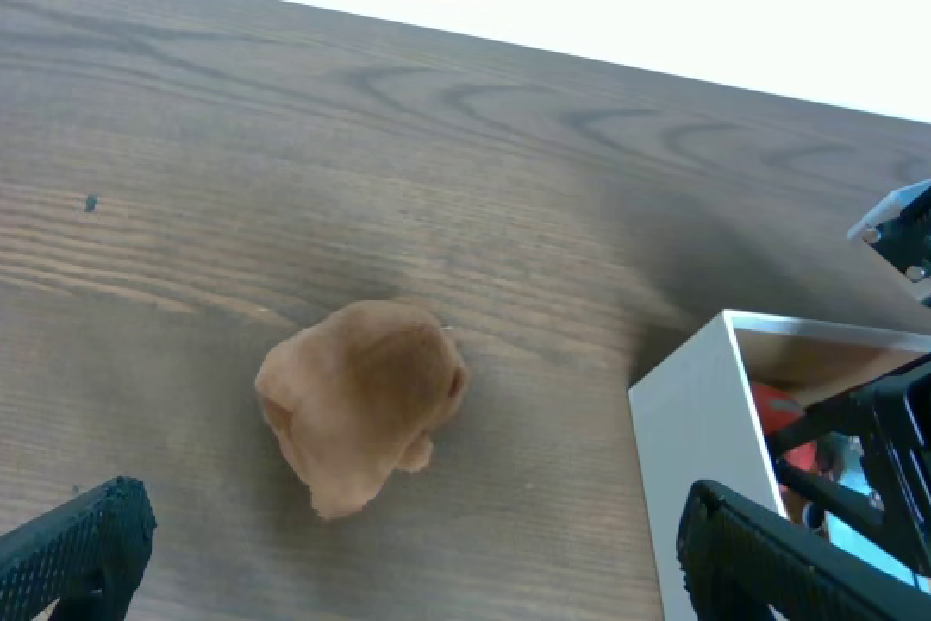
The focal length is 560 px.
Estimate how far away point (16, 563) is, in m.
0.069
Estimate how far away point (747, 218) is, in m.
0.465
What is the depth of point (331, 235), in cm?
39.3
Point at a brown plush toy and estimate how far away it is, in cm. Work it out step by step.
Pixel: (362, 380)
Edges: (281, 448), (455, 349)
Apparent size = √((455 - 281)² + (448 - 349)²) = 200 px
True size ≈ 9.7 cm
Depth = focal length · true size / apparent size = 560 · 9.7 / 200 = 27.2 cm
